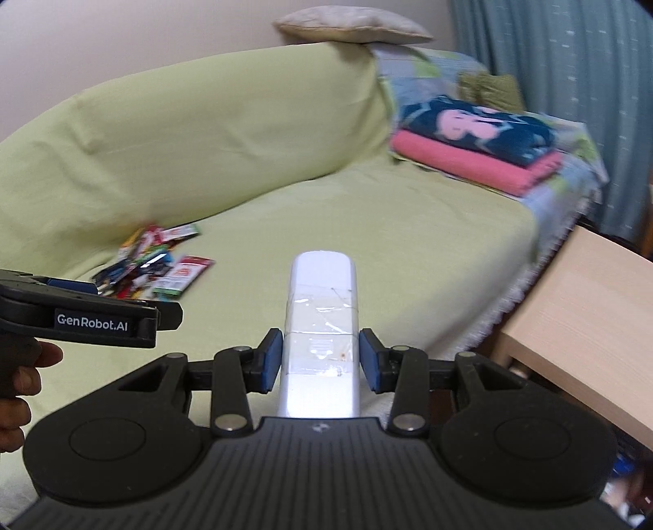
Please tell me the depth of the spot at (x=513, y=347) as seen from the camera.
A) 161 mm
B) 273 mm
B
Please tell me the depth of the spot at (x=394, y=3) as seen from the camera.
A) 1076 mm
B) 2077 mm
A
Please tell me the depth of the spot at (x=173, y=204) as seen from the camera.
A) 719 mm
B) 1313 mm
A
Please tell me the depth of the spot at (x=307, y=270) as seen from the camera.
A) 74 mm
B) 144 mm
B
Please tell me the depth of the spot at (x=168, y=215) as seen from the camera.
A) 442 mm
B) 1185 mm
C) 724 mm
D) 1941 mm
C
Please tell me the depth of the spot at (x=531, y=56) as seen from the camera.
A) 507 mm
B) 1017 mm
B
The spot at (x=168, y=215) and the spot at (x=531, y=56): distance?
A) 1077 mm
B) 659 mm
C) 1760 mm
C
